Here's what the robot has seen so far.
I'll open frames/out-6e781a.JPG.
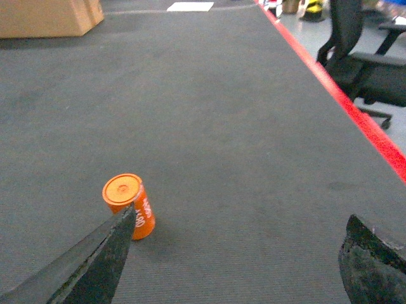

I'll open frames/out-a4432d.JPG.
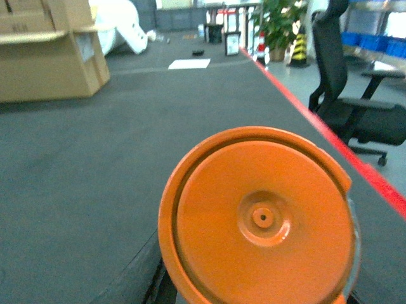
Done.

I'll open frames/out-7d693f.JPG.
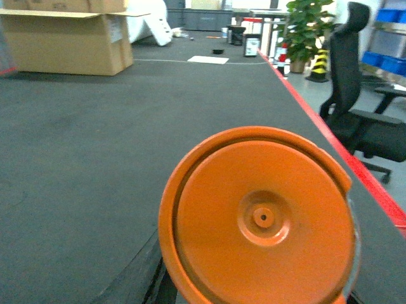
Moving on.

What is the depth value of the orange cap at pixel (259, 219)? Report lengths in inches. ~2.6 inches
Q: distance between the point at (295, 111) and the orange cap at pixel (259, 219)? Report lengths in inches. ~33.8 inches
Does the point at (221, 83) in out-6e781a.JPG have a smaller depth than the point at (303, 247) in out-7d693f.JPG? No
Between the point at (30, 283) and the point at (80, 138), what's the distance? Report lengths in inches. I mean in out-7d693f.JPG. ~15.7 inches
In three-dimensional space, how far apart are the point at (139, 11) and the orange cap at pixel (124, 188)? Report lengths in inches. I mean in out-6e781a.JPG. ~48.8 inches
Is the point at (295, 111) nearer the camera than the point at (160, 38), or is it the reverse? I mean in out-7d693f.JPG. The point at (295, 111)
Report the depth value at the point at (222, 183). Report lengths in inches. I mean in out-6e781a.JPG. ~15.5 inches
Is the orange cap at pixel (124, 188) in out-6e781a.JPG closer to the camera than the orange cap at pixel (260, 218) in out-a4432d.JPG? No
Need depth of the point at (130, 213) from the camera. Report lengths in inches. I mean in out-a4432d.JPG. ~18.5 inches
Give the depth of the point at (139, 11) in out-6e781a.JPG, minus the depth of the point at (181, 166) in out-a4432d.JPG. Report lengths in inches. 46.2 inches
